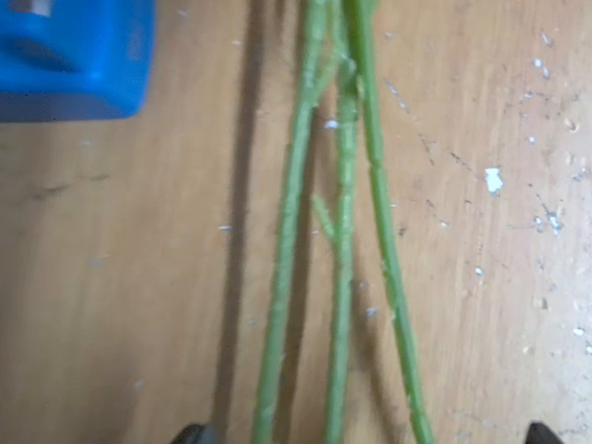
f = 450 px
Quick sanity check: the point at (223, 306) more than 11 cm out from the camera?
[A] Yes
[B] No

A

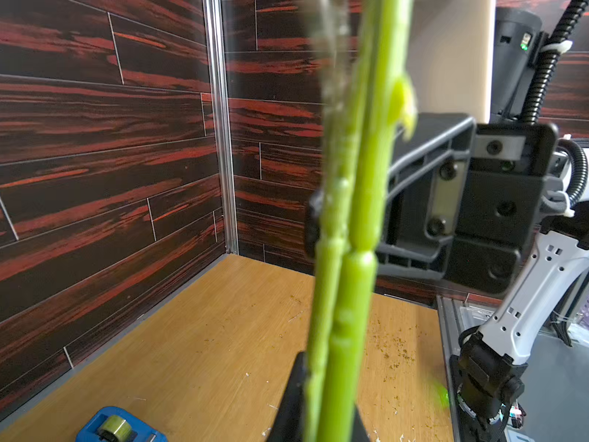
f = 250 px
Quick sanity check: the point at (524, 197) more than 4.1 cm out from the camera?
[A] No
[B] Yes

B

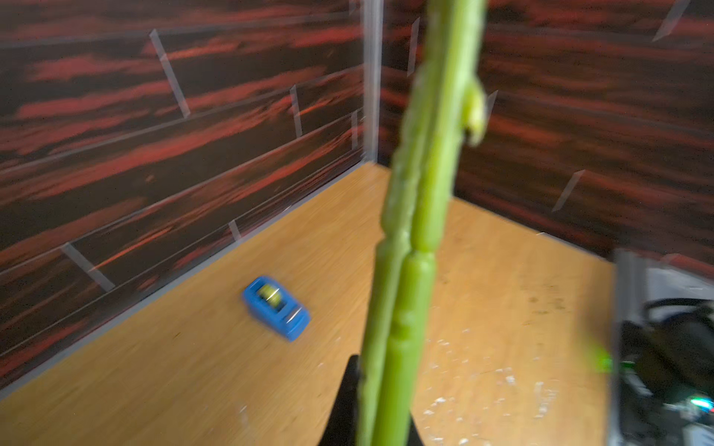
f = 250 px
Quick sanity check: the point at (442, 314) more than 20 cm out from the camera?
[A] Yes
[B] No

A

